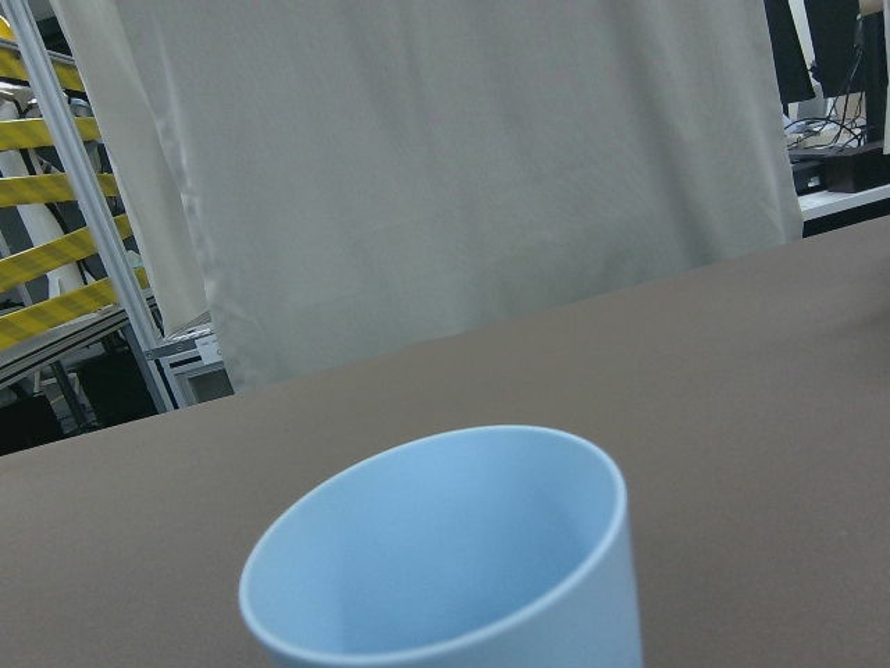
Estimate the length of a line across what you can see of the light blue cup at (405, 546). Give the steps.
Actual span ≈ 8.1 cm
Edges: (256, 546), (629, 546)
Span in pixels = 629 - 256 = 373 px
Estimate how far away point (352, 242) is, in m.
1.144
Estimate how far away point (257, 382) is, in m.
1.201
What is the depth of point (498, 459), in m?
0.173
